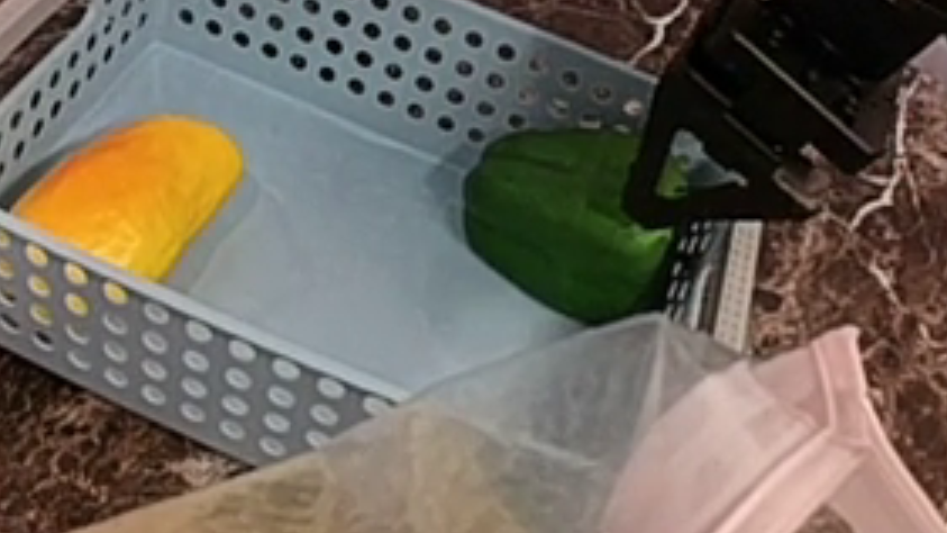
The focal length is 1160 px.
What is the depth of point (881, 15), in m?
0.344
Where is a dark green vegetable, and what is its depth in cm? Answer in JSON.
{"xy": [547, 224], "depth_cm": 45.6}
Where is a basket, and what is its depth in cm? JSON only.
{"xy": [331, 291], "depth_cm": 45.4}
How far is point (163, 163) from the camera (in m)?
0.413
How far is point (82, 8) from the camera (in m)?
0.457
